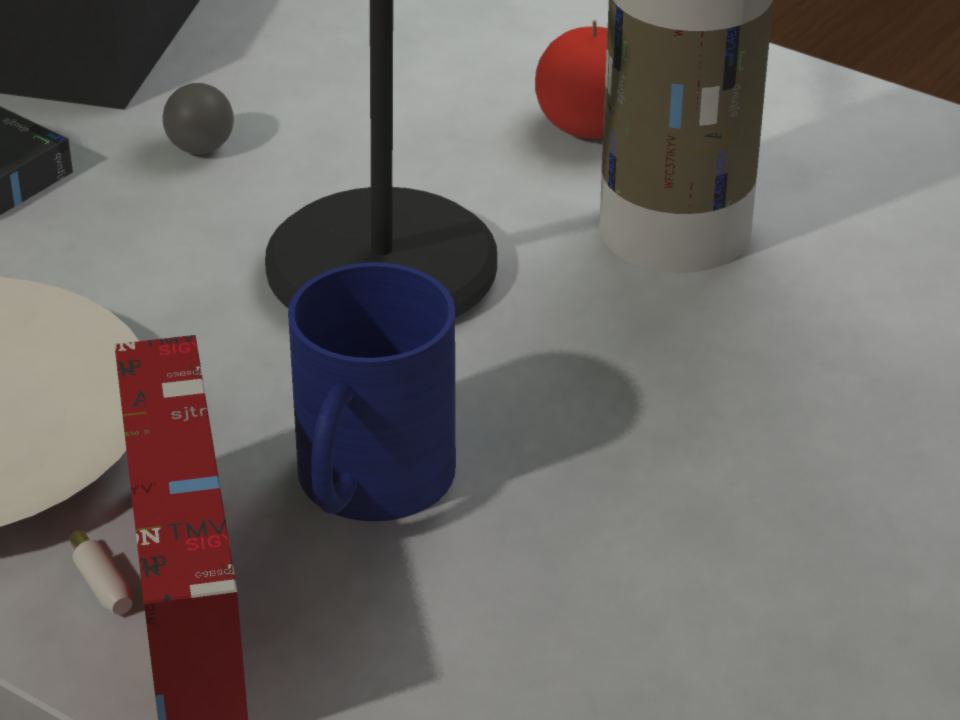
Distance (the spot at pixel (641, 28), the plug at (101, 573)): 40 centimeters.
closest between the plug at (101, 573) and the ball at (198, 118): The plug.
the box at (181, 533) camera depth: 97 centimeters.
